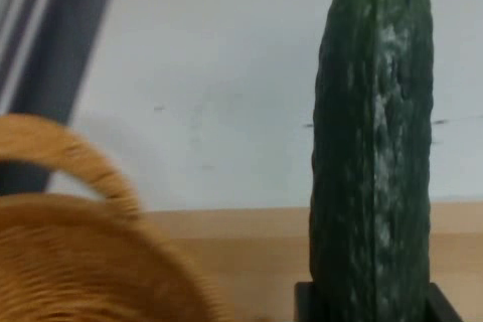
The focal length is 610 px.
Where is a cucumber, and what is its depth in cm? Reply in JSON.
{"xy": [372, 135], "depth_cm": 15.0}
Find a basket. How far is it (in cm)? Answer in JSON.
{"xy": [75, 309], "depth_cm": 37.3}
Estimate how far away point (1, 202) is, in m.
0.337
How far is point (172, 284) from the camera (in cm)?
32.3
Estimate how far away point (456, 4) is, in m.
0.431
